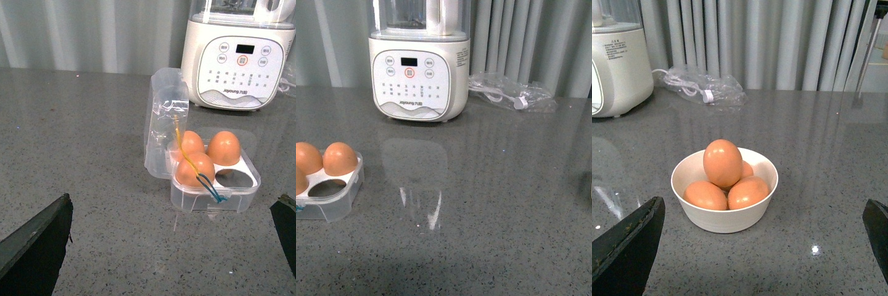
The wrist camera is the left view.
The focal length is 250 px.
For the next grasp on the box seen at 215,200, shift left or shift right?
Right

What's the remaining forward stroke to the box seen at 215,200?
126 millimetres

